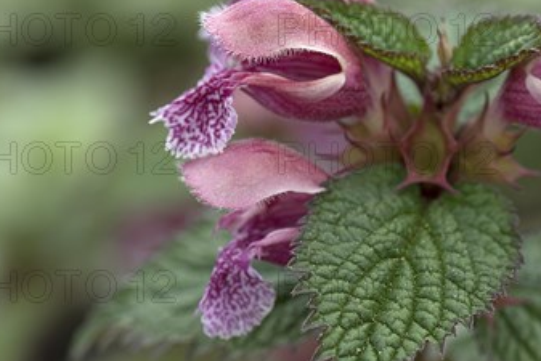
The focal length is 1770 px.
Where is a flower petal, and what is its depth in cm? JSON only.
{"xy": [291, 58], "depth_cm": 23.5}
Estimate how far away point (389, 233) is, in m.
0.224
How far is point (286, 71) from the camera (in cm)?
23.7
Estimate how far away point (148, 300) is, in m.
0.256
